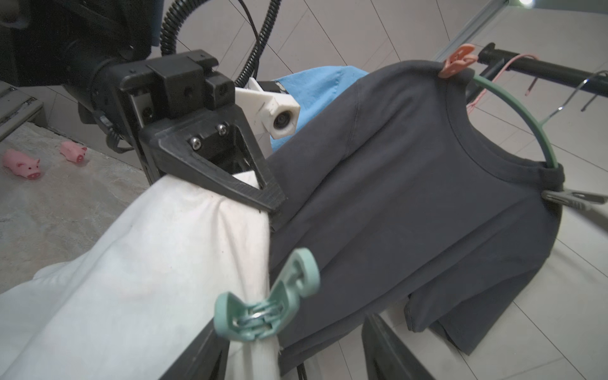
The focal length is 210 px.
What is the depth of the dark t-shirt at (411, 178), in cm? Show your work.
Real span: about 40.6 cm
Endpoints: (399, 63), (427, 326)
Apparent span = sqrt((427 - 399)^2 + (326 - 63)^2) = 264 px
Distance from the camera = focal length * real span / apparent span = 210 * 40.6 / 264 = 32.3 cm
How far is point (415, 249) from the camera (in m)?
0.34
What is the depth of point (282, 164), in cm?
33.6
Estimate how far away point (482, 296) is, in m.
0.37
